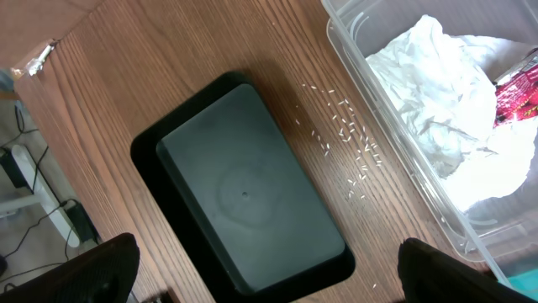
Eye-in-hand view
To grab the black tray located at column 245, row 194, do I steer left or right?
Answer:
left
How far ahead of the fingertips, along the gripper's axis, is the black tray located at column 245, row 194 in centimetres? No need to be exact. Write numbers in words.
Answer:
twenty-three centimetres
